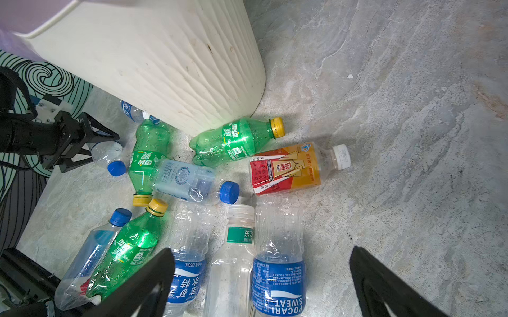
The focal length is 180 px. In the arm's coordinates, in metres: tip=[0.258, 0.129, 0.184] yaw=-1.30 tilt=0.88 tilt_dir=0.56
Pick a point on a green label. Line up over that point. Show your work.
Green label: at (240, 234)
Where the gripper would land: (298, 240)
Error right in the image ~ -0.076 m
Error up in the image ~ 0.006 m
Image right, in the arm's axes = (cos(yaw), sin(yaw)) = (cos(-1.30), sin(-1.30)) = (0.267, -0.964)
Image up, in the arm's axes = (-sin(yaw), cos(yaw)) = (0.964, 0.267)
Move = error right * image right + error up * image up = -0.076 * (0.267, -0.964) + 0.006 * (0.964, 0.267) = (-0.015, 0.075) m
Target = tip + move = (0.258, 0.129) + (-0.015, 0.075) = (0.243, 0.204) m
Length of the move = sqrt((-0.015)**2 + 0.075**2) = 0.076 m
Lined up before the move (within 0.02 m)? 0.076 >= 0.02, so no
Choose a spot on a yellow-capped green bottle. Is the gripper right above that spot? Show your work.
Yellow-capped green bottle: at (150, 151)
Where the gripper would land: (298, 240)
Error right in the image ~ -0.266 m
Error up in the image ~ 0.144 m
Image right, in the arm's axes = (cos(yaw), sin(yaw)) = (cos(-1.30), sin(-1.30)) = (0.267, -0.964)
Image up, in the arm's axes = (-sin(yaw), cos(yaw)) = (0.964, 0.267)
Move = error right * image right + error up * image up = -0.266 * (0.267, -0.964) + 0.144 * (0.964, 0.267) = (0.068, 0.295) m
Target = tip + move = (0.258, 0.129) + (0.068, 0.295) = (0.326, 0.424) m
Length of the move = sqrt(0.068**2 + 0.295**2) = 0.303 m
Lined up (within 0.02 m)? 0.303 >= 0.02, so no
